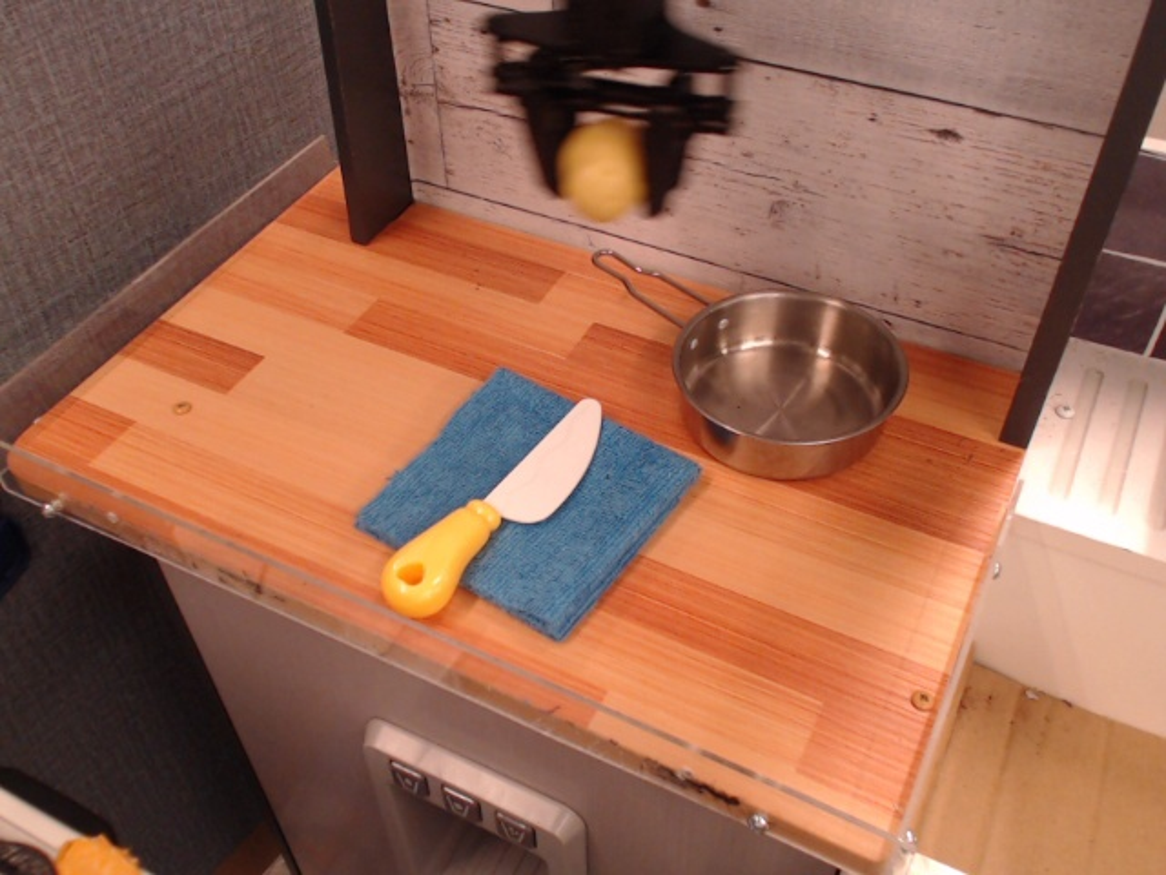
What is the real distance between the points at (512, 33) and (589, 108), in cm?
4.0
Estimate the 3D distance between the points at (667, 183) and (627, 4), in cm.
7.0
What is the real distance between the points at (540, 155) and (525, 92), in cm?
2.8
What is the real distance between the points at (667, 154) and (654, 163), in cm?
0.7
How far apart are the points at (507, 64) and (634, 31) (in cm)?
6.3
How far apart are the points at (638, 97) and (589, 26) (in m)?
0.033
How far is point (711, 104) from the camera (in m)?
0.412
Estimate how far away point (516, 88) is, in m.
0.438
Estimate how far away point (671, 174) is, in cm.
42.6
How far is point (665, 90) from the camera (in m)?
0.410
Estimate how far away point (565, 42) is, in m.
0.408
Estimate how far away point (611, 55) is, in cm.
40.3
